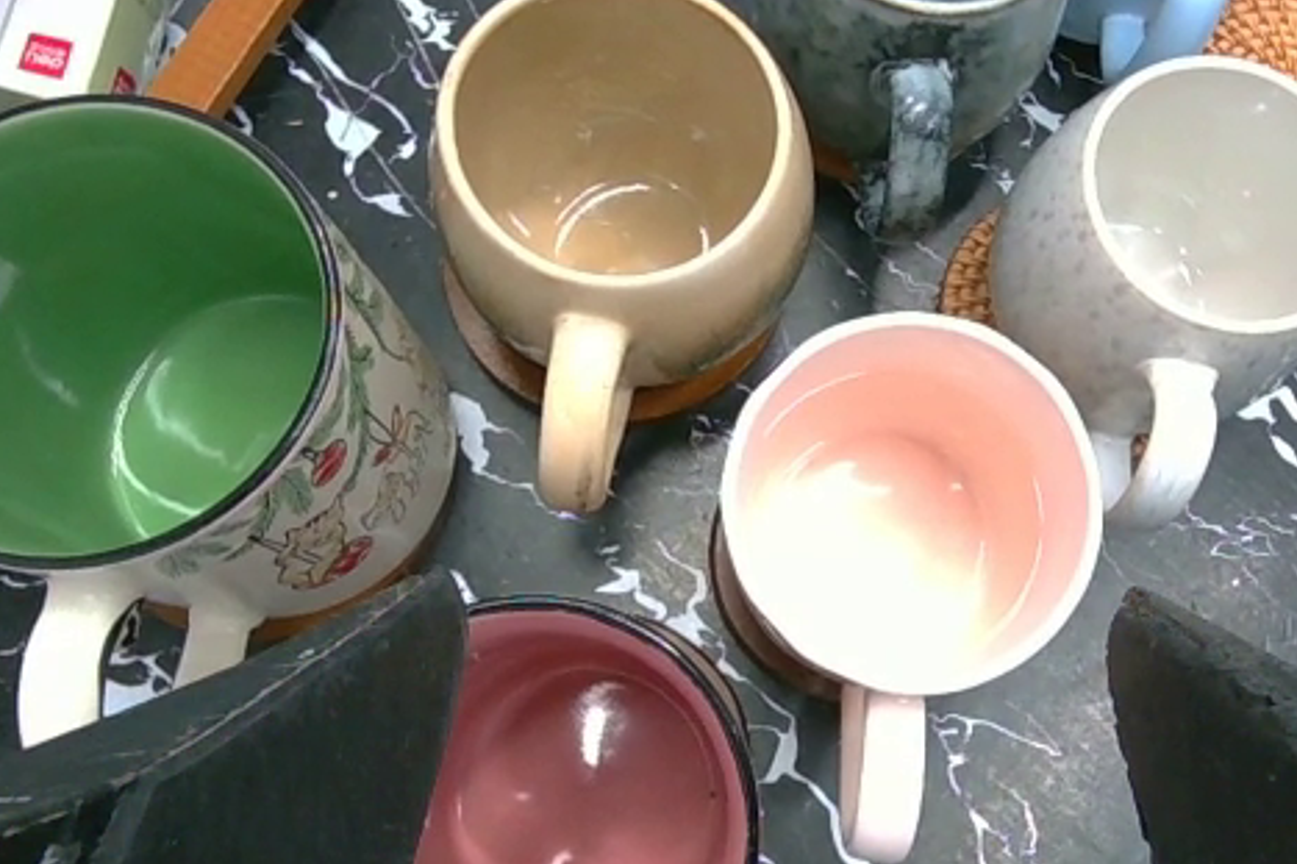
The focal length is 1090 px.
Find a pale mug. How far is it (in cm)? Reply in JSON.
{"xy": [1187, 231], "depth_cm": 33.1}
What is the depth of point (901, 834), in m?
0.25
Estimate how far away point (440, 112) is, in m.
0.26
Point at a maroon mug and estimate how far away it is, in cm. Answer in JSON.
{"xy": [587, 845], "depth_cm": 30.8}
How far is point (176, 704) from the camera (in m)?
0.10
